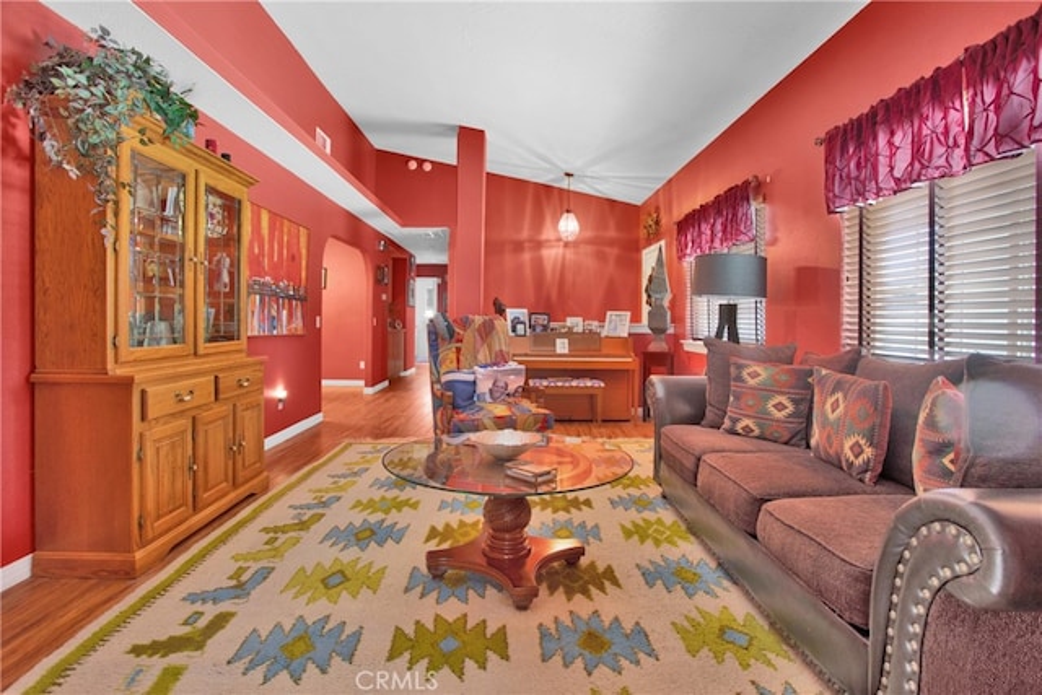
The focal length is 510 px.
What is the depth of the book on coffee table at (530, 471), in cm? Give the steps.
Endpoints: (505, 468), (555, 478)
True span ~ 18.6 cm
Span in pixels = sqrt((555 - 505)**2 + (478 - 468)**2) = 51 px
Distance = focal length * true span / span in pixels = 510 * 18.6 / 51 = 186.0 cm
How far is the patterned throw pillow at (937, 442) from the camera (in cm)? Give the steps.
Endpoints: (938, 376), (938, 488)
True span ~ 32.8 cm
Span in pixels = 488 - 376 = 112 px
Distance = focal length * true span / span in pixels = 510 * 32.8 / 112 = 149.4 cm
